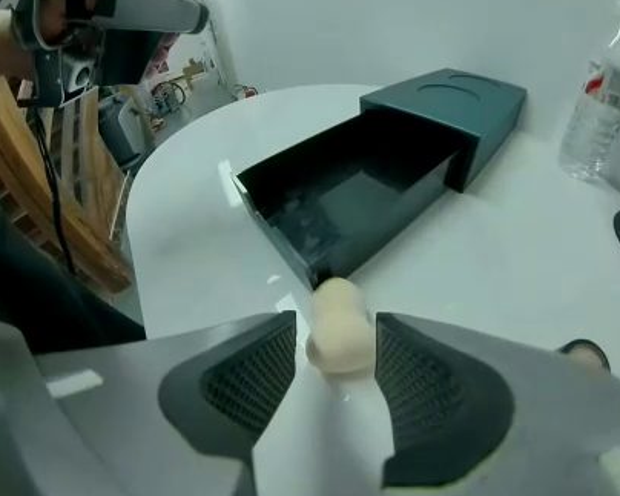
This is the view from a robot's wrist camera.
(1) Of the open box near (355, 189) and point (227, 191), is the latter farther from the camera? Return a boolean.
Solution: true
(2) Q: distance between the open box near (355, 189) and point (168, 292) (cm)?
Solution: That's roughly 20.7 centimeters.
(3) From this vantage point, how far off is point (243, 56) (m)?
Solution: 1.562 meters.
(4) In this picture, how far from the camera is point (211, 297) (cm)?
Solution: Looks like 19.2 centimeters.
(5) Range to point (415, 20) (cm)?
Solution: It's roughly 29.4 centimeters from the lens.
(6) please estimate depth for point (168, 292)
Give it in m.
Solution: Roughly 0.201 meters from the viewpoint.
